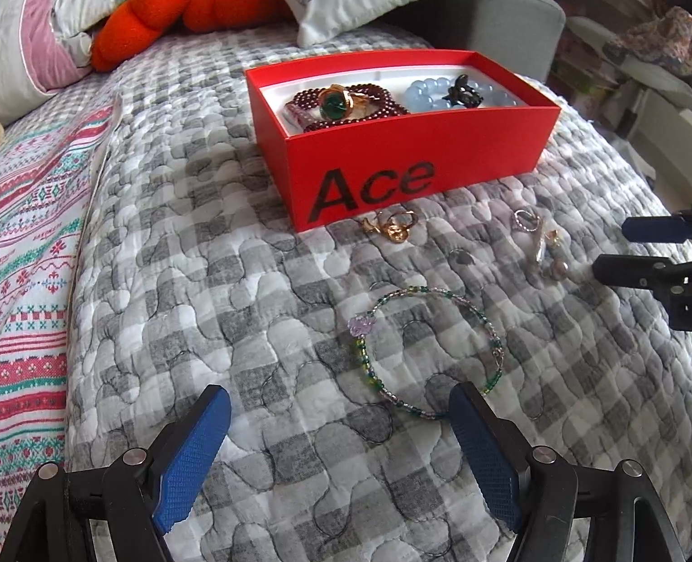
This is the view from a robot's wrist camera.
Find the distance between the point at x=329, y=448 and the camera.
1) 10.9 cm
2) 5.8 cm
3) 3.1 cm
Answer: 1
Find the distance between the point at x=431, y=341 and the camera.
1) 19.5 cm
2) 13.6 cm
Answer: 2
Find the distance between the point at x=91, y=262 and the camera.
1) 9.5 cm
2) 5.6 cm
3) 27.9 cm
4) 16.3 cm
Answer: 4
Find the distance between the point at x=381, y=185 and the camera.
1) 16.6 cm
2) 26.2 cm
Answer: 1
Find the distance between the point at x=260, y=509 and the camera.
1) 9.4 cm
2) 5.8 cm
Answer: 1
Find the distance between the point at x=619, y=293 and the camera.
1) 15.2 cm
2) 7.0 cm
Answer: 1
